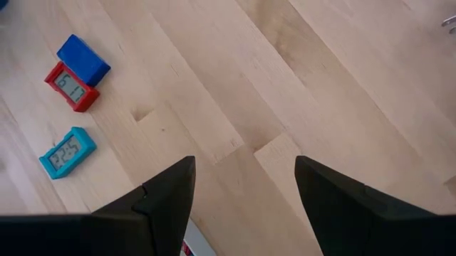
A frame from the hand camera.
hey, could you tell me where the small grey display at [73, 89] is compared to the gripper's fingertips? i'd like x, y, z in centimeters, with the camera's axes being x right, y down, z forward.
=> -20.6, -6.5, 18.3
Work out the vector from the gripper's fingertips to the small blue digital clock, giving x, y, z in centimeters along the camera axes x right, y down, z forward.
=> -21.0, 1.8, 17.7
